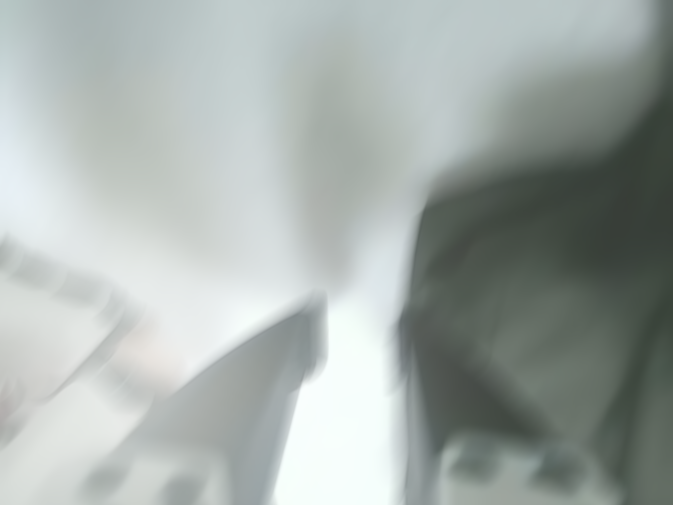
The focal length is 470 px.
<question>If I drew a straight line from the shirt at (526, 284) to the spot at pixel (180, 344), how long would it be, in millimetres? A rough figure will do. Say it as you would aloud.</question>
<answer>one hundred one millimetres</answer>
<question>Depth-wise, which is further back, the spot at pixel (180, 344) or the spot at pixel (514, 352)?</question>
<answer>the spot at pixel (180, 344)</answer>
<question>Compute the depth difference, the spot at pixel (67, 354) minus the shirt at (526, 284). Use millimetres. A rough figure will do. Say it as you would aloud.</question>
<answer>thirty-seven millimetres</answer>
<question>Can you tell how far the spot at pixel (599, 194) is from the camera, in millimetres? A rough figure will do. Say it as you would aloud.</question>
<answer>eighty-seven millimetres</answer>
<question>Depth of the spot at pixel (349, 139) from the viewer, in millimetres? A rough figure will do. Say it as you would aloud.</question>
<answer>ninety-five millimetres</answer>
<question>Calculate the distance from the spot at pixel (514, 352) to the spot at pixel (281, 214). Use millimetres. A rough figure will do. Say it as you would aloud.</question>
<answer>sixty-three millimetres</answer>
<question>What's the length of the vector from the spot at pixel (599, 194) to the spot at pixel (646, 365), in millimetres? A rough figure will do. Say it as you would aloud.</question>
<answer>forty-four millimetres</answer>
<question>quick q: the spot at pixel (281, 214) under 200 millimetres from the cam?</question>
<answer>yes</answer>
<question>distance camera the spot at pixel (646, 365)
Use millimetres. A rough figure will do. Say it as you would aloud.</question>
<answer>one hundred four millimetres</answer>
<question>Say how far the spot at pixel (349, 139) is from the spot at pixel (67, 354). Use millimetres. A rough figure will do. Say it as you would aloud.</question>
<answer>one hundred six millimetres</answer>
